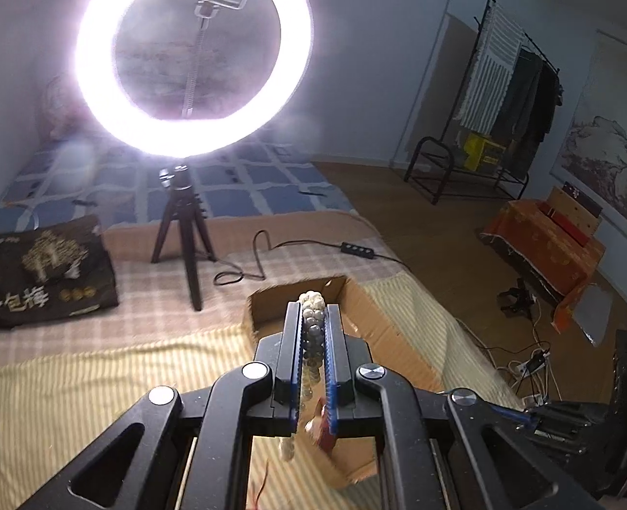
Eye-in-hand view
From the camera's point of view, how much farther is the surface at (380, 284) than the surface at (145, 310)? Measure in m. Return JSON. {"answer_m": 0.16}
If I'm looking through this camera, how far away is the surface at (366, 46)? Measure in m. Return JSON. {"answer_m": 1.51}
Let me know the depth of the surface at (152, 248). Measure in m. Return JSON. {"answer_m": 0.48}
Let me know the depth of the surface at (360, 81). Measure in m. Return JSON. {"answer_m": 1.67}
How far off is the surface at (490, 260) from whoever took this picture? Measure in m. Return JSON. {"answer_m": 1.47}
